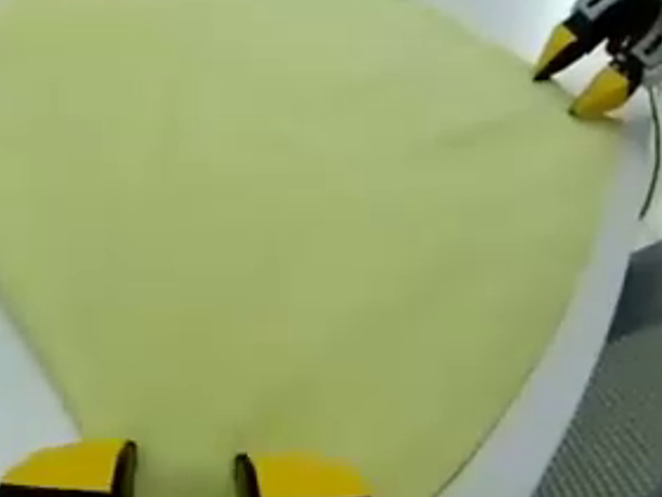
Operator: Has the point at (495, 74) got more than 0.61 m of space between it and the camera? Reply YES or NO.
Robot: NO
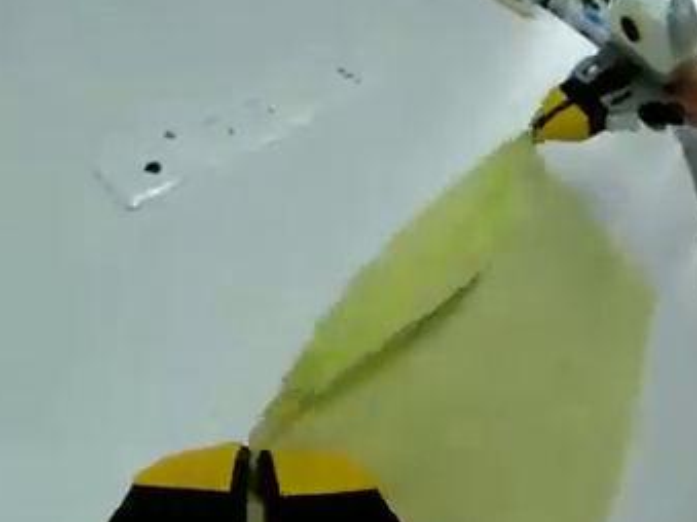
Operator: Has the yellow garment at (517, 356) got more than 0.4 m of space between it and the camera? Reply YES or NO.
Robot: NO
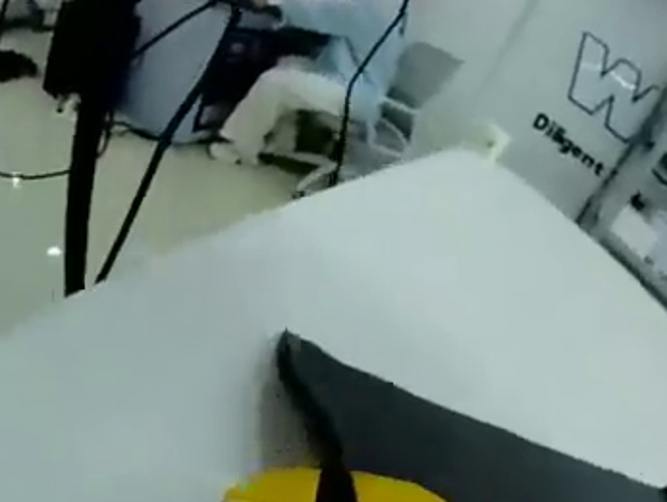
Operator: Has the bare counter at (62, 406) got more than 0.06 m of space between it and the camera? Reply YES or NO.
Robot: YES
